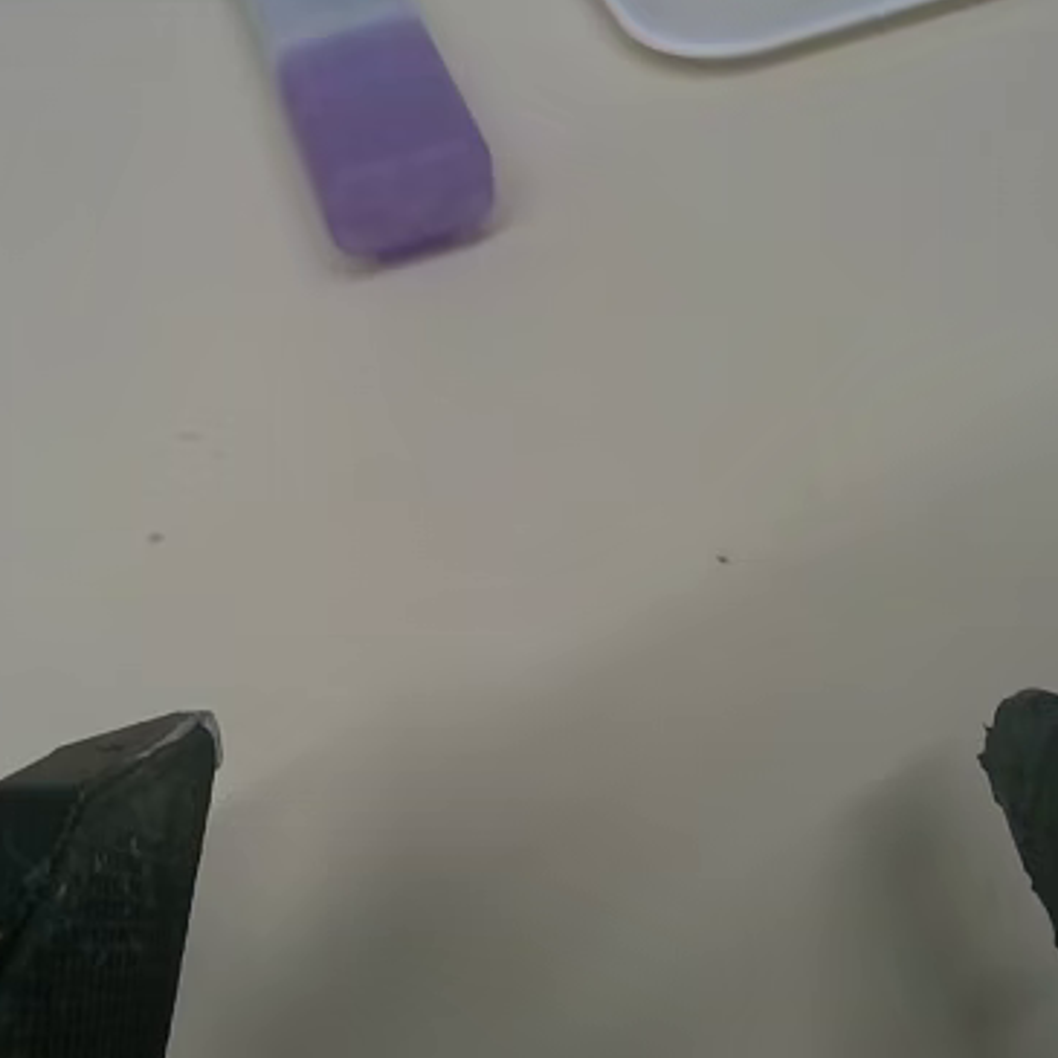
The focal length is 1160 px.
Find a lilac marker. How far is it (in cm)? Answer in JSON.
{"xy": [386, 134], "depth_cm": 17.3}
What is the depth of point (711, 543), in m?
0.149
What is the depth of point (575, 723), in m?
0.136
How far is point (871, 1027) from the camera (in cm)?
11.0
